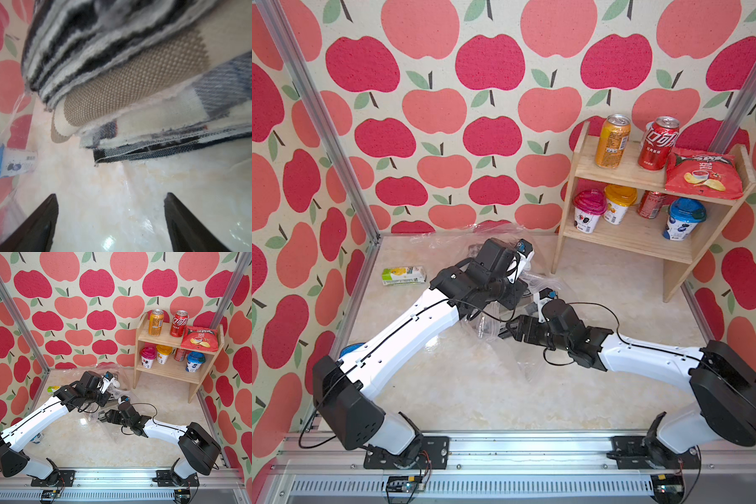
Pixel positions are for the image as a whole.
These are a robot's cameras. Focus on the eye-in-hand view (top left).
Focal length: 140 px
Query: Please report the distance between the fingertips and the blue-lidded cup at 9,166. Round it. Reply in plain English.
Result: I'd put it at 39 cm.
Query: Please report the distance between the fingertips and the scarf at 124,43. Round it. Reply in plain English.
Result: I'd put it at 9 cm.
